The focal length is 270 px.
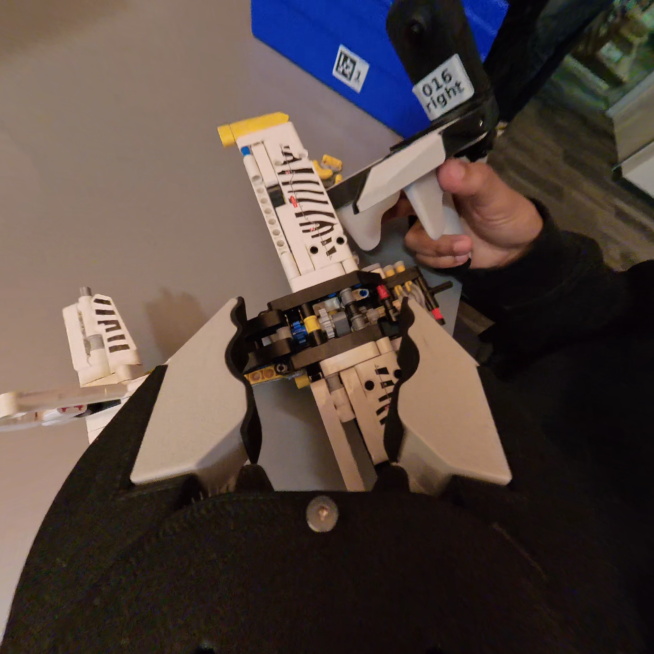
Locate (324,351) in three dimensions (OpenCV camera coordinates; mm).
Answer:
(-1, 13, 140)

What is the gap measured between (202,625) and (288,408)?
17.8 cm

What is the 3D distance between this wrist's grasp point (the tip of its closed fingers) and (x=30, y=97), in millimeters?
318

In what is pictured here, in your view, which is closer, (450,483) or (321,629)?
(321,629)

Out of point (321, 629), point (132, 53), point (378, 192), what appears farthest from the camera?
point (132, 53)

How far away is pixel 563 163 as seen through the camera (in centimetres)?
205.4

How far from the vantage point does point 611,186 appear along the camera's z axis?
217.8cm

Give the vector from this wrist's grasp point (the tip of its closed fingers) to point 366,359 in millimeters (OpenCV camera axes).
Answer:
(20, 31, -12)

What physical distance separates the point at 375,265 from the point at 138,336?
0.577 ft

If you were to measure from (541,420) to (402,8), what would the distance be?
1.139 feet

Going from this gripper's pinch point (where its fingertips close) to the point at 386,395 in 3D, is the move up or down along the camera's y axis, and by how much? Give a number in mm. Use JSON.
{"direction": "down", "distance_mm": 49}

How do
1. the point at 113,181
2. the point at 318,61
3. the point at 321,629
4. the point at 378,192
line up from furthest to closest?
the point at 318,61, the point at 113,181, the point at 378,192, the point at 321,629

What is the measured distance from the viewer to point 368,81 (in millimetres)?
336

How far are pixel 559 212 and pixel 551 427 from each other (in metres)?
2.215

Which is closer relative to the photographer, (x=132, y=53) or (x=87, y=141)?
(x=87, y=141)

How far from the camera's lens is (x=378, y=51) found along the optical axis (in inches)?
12.04

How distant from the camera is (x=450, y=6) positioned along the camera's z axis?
0.586ft

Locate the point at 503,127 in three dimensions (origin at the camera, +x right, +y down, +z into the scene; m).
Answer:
(1.174, -1.330, 1.827)

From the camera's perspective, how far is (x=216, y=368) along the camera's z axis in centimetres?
8.8

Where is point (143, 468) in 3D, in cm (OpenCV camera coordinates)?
(-4.1, 3.1, 6.1)

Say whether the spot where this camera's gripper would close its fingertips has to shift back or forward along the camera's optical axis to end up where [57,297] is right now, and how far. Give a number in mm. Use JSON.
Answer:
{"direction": "forward", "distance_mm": 38}

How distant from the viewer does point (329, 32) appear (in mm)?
310

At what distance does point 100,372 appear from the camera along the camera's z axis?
136mm

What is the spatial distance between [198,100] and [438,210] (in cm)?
28.2

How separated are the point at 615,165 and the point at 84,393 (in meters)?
3.648

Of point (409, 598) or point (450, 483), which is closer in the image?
point (409, 598)

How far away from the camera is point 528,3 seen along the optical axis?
136.8 cm
